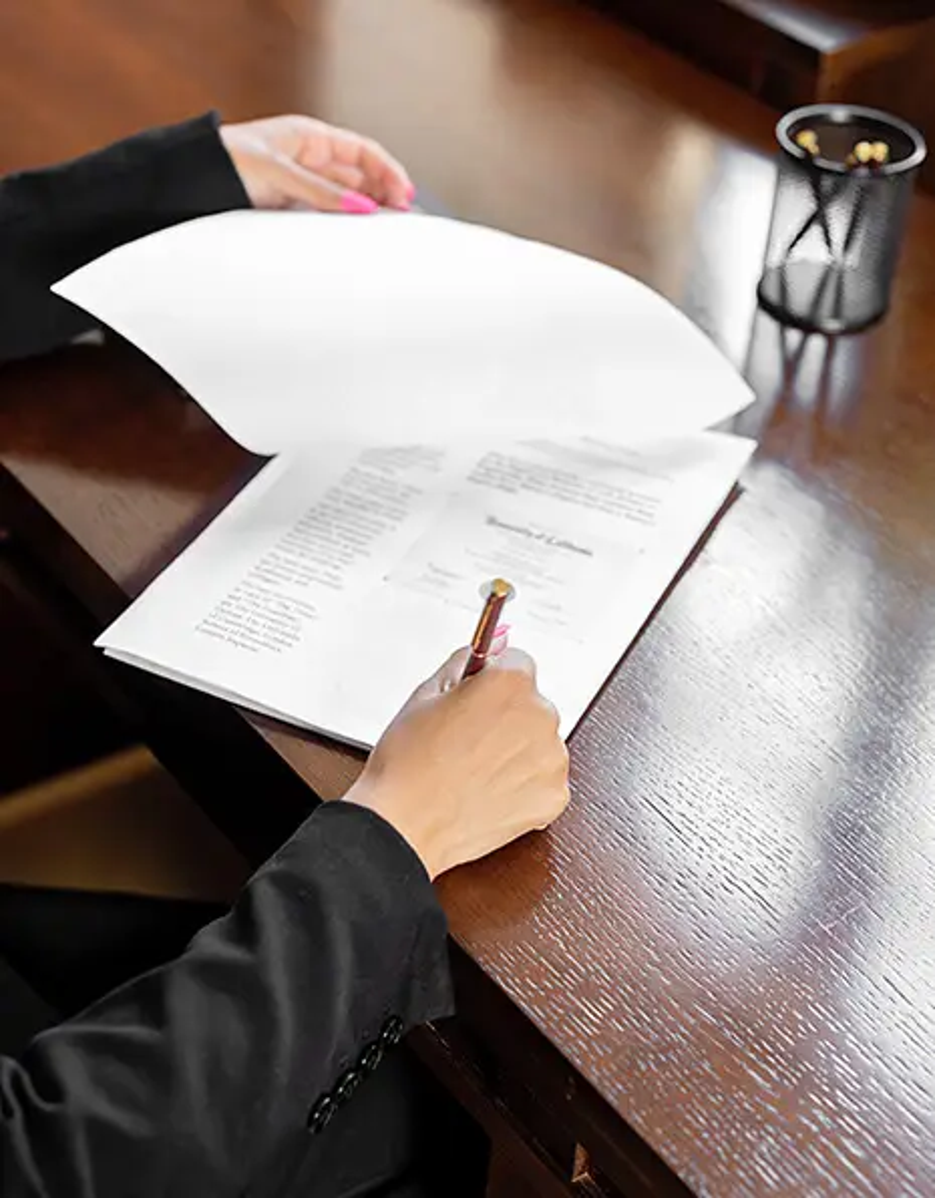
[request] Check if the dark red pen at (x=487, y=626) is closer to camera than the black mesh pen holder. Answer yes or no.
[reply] Yes.
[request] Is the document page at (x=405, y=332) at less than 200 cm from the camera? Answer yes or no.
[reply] Yes.
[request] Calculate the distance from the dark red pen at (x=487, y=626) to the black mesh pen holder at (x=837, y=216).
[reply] 32.8 cm.
